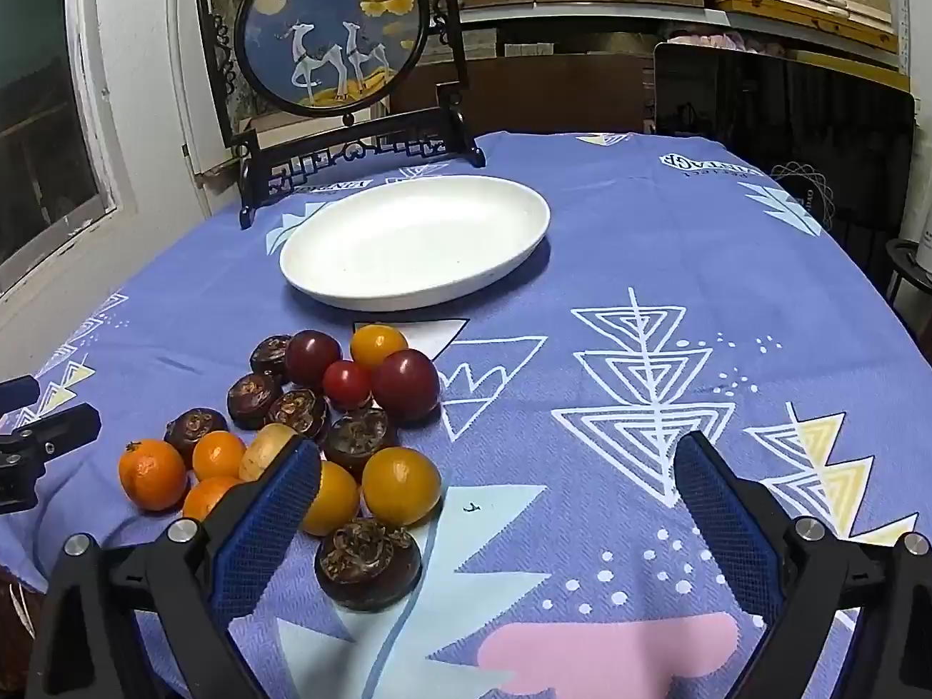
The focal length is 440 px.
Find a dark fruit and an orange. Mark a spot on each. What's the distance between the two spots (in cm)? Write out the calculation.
Dark fruit: at (408, 386), depth ≈ 23.0 cm
Orange: at (399, 480), depth ≈ 17.9 cm
Gap across the image ≈ 3.4 cm
Depth gap = 23.0 - 17.9 = 5.1 cm
Straight-line distance = √(gap across the image² + depth gap²) = √(3.4² + 5.1²) = 6.1 cm
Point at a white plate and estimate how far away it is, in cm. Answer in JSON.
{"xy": [411, 244], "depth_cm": 42.5}
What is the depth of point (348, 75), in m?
0.584
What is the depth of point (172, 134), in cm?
115.0
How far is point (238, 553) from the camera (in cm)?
6.3
